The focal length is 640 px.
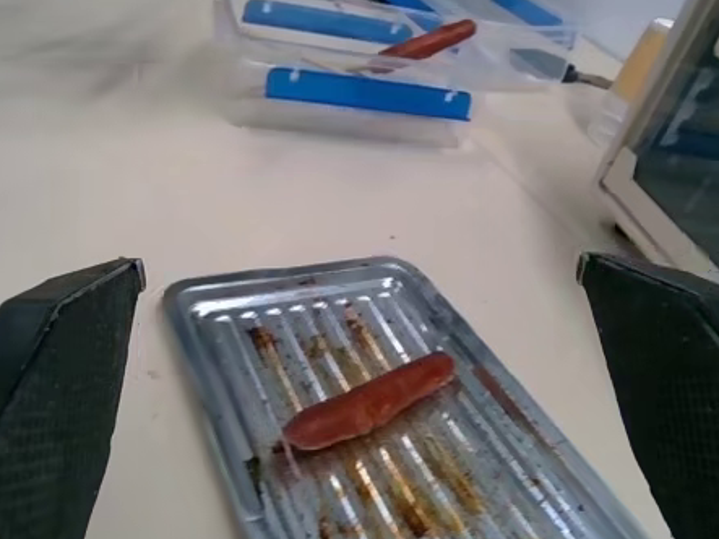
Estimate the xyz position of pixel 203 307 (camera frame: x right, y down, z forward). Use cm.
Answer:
(-6.9, 1.7, 28.4)

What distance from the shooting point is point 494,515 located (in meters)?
0.238

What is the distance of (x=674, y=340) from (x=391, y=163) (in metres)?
0.402

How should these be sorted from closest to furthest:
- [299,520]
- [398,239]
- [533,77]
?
[299,520] → [398,239] → [533,77]

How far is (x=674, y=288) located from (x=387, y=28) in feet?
1.669

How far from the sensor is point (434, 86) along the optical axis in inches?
17.72

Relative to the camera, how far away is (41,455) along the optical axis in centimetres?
6.5

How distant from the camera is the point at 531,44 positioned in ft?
1.994

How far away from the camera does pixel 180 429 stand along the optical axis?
9.78 inches

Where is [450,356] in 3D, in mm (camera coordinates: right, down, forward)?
(41, 39, 298)

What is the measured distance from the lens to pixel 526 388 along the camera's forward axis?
309 millimetres

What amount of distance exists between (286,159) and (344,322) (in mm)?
172

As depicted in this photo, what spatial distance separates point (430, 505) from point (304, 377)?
0.235ft

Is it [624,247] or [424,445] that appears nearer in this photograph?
[424,445]

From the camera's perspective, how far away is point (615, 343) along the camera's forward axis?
0.094 metres

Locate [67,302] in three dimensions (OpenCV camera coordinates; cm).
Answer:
(-3.4, 0.4, 7.4)

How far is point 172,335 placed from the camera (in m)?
0.277

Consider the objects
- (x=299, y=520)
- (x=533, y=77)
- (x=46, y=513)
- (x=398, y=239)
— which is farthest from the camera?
(x=533, y=77)

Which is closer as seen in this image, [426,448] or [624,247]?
[426,448]

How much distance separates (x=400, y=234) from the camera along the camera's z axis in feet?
1.298

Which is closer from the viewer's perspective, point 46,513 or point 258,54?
point 46,513

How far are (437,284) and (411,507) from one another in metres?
0.149

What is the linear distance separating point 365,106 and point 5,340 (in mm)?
396
